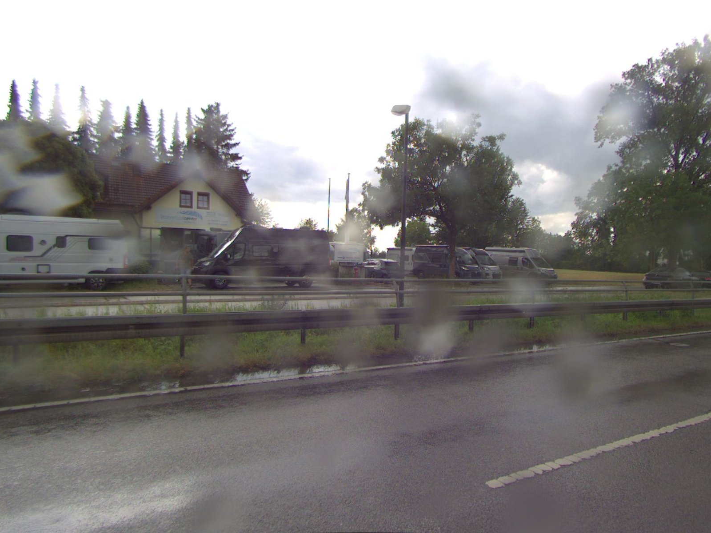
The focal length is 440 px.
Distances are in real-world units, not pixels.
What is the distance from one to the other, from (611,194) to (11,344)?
52015 millimetres

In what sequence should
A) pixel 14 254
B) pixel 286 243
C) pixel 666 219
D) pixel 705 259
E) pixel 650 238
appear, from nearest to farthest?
pixel 14 254 < pixel 286 243 < pixel 666 219 < pixel 650 238 < pixel 705 259

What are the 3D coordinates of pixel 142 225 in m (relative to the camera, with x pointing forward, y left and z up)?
(29.23, 14.03, 2.57)

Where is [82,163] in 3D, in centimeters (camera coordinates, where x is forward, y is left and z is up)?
(2105, 1288, 469)

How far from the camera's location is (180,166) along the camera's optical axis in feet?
114

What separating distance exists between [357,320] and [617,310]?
31.5 ft

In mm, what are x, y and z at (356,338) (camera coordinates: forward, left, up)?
(8023, -16, -1273)

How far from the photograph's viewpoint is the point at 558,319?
38.4ft

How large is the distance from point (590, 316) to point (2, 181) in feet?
69.3

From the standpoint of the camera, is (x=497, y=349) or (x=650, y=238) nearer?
(x=497, y=349)

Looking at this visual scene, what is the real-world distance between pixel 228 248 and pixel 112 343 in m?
12.2

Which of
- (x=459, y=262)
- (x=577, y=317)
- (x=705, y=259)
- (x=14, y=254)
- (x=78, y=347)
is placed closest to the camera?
(x=78, y=347)

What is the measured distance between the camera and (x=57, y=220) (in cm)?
1602

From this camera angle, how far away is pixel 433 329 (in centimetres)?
932

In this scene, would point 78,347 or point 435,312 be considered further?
point 435,312

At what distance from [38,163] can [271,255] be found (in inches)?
393

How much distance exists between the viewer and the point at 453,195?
24.7 m

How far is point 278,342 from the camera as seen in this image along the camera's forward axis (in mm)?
7573

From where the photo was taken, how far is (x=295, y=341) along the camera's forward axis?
7.81m

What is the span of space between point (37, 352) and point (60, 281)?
11.3 m

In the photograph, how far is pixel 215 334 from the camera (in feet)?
26.5

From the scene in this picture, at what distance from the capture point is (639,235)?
1608 inches

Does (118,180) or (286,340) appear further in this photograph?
(118,180)
